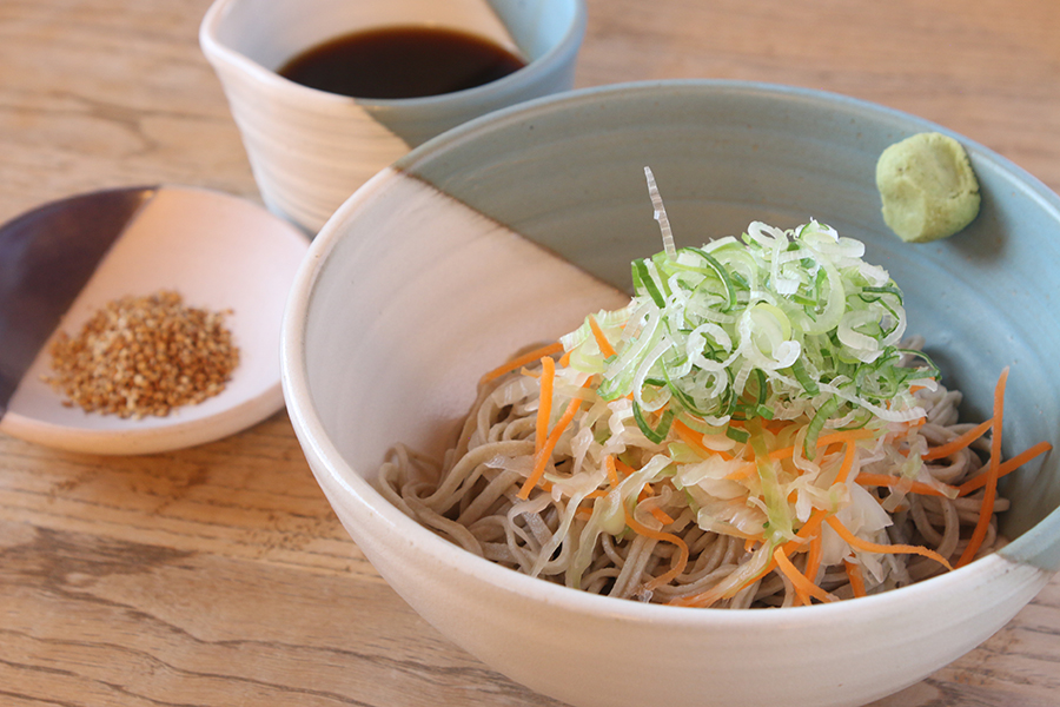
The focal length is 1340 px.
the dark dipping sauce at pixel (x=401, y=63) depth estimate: 14.7 inches.
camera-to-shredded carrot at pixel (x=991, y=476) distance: 10.5 inches.
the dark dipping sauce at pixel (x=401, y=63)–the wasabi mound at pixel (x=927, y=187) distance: 6.3 inches.
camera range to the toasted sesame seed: 13.1 inches.
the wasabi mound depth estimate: 10.8 inches.
